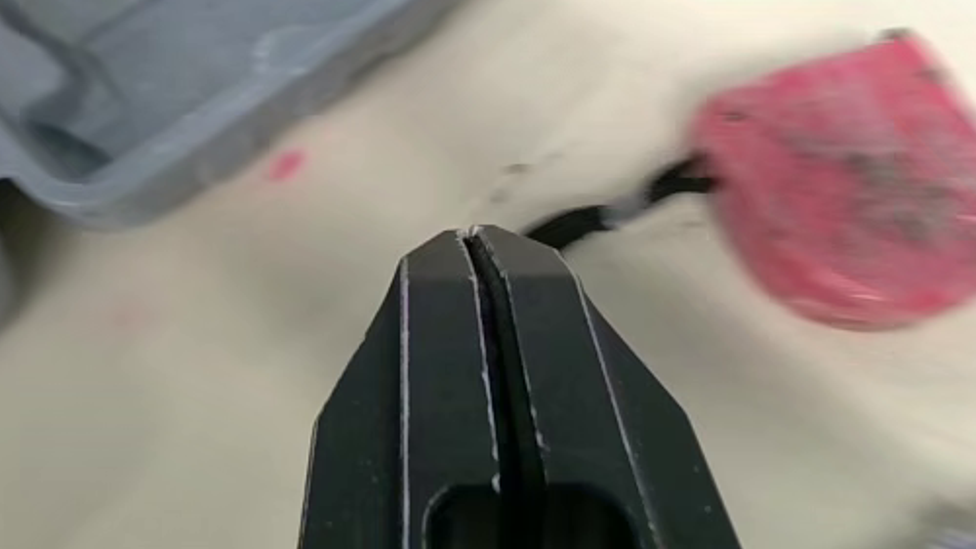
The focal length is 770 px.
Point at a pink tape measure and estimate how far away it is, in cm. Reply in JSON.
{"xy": [865, 180], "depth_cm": 14.9}
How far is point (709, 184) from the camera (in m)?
0.159
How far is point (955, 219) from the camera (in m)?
0.144
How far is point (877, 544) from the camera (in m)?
0.137
